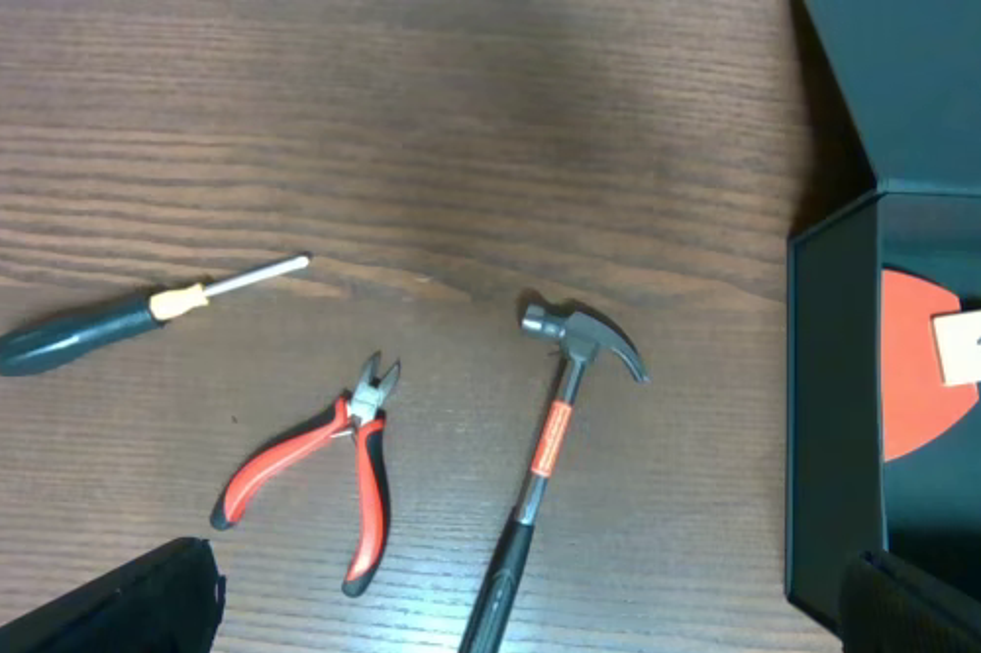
end effector tip to the screwdriver at pixel 42,346 distance	0.296m.
the red-handled pliers at pixel 352,414 lateral side relative to the gripper	Left.
the hammer at pixel 581,334 offset left or right of the jaws	Right 0.024m.
forward reach from the jaw tips to the hammer at pixel 581,334	0.210m.
the red-handled pliers at pixel 352,414 forward distance from tips along the tool axis	0.187m.
